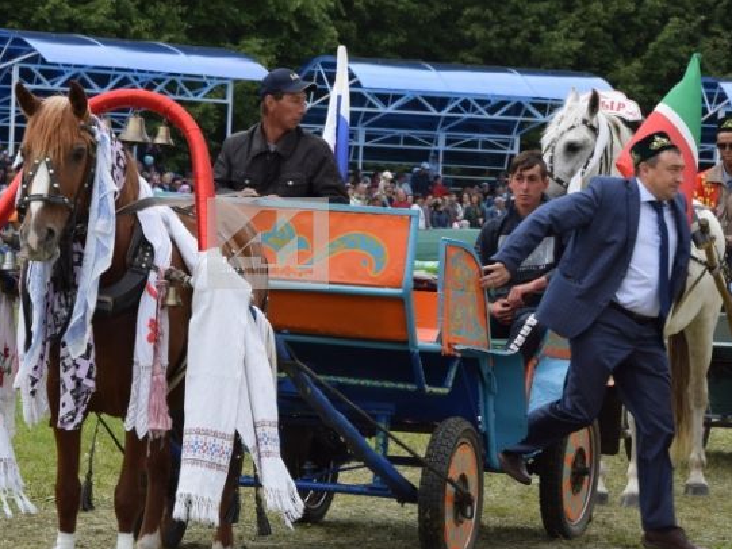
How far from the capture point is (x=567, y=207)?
9211 mm

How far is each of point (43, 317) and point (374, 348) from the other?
1.91 meters

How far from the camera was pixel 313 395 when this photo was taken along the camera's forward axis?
334 inches

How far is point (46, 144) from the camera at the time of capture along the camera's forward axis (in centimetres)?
713

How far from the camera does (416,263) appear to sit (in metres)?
9.35

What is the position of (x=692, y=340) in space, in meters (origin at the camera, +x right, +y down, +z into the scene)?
(2.02, 0.41, 12.23)

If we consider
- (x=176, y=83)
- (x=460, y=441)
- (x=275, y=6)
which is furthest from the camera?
(x=275, y=6)

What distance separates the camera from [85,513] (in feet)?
33.1

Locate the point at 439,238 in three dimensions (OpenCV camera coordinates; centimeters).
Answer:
(36, -18, 962)

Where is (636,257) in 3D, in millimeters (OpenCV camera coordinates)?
(1285, -81, 9365)

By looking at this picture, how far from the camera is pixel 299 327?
8.76m

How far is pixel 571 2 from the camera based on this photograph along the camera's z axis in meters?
65.9

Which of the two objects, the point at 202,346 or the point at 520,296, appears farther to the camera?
the point at 520,296

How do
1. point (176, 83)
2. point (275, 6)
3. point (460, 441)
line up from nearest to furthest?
point (460, 441) < point (176, 83) < point (275, 6)

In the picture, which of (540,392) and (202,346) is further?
(540,392)

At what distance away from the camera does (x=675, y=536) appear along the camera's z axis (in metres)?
9.31

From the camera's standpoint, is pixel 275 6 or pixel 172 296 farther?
pixel 275 6

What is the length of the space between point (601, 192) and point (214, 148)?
46.5 meters

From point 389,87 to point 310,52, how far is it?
32.2 feet

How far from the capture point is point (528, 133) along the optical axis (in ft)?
189

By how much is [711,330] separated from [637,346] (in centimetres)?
304

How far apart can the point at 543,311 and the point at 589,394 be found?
1.48ft

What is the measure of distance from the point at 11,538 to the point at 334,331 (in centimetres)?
189
